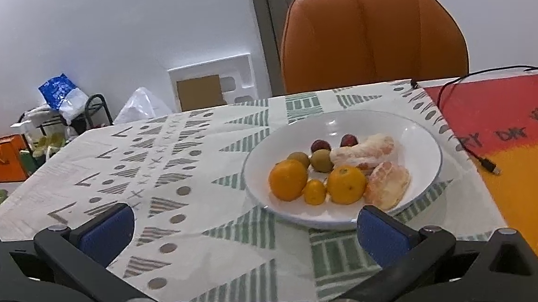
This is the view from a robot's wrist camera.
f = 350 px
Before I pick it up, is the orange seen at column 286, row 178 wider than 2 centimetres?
yes
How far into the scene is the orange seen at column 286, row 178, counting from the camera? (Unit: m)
0.34 metres
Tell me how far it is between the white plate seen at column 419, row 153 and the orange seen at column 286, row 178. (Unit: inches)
6 inches
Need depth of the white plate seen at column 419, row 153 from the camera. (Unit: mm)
336 millimetres
